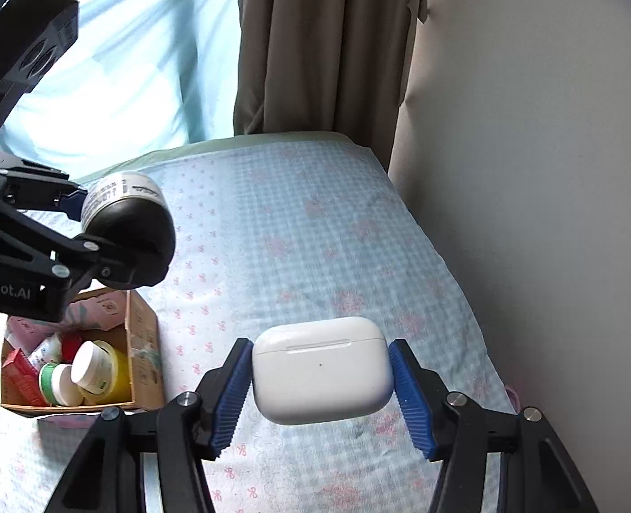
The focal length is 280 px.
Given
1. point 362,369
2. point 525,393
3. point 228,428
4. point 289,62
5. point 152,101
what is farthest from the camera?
point 152,101

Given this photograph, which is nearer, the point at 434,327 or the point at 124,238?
the point at 124,238

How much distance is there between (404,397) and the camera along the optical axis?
0.283ft

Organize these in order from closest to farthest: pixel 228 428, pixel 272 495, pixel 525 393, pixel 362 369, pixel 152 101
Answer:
pixel 228 428
pixel 362 369
pixel 272 495
pixel 525 393
pixel 152 101

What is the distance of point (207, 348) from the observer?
36.2 cm

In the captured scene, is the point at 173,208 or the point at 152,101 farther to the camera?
the point at 152,101

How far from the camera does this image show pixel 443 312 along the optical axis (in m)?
0.414

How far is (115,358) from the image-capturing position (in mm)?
294

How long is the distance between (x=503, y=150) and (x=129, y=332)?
0.695m

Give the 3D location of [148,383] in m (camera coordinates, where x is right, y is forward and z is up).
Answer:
(-0.214, 0.274, -0.157)

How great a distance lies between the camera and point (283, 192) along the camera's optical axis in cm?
56.4

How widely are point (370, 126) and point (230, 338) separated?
2.378 feet

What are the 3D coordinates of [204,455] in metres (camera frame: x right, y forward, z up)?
(-0.032, 0.057, -0.055)

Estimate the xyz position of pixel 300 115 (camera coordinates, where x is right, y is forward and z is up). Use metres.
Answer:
(-0.046, 0.742, 0.422)

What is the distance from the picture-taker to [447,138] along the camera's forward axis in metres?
0.584

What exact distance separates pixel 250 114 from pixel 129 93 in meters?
0.473

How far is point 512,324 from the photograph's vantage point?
0.451 metres

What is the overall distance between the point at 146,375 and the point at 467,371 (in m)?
0.461

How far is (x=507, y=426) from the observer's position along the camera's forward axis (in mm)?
56

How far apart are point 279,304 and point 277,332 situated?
311 millimetres

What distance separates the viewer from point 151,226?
11.5 centimetres

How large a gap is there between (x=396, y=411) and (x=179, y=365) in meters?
0.314

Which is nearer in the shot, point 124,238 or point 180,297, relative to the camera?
point 124,238
